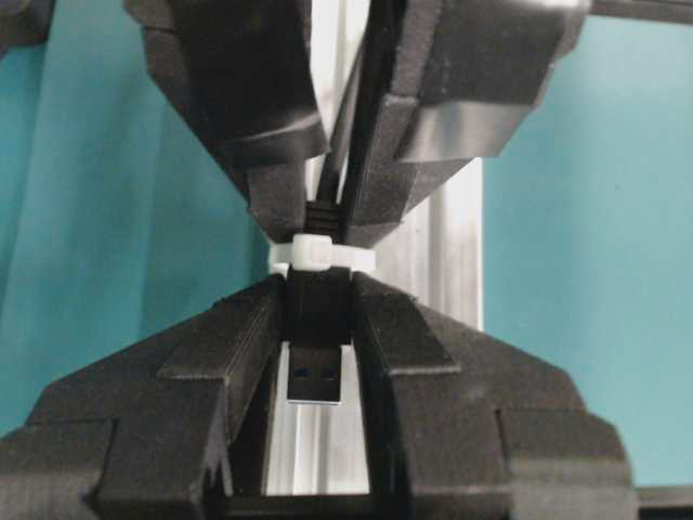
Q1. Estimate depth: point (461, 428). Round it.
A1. The range from the camera to point (461, 428) is 0.08 meters.

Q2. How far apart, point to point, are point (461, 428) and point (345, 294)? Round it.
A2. The estimated distance from point (345, 294) to point (461, 428) is 0.08 meters.

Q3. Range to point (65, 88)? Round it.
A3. The estimated depth of point (65, 88) from the camera is 0.22 meters.

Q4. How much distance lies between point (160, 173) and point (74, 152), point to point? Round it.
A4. distance from point (160, 173) to point (74, 152) is roughly 0.03 meters

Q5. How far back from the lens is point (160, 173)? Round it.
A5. The estimated depth of point (160, 173) from the camera is 0.22 meters.

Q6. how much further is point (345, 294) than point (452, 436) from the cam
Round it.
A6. Point (345, 294) is more remote from the camera than point (452, 436) by 0.08 meters.

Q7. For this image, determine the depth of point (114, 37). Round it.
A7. In this image, the depth of point (114, 37) is roughly 0.23 meters.

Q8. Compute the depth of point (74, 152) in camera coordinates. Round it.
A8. The estimated depth of point (74, 152) from the camera is 0.22 meters.

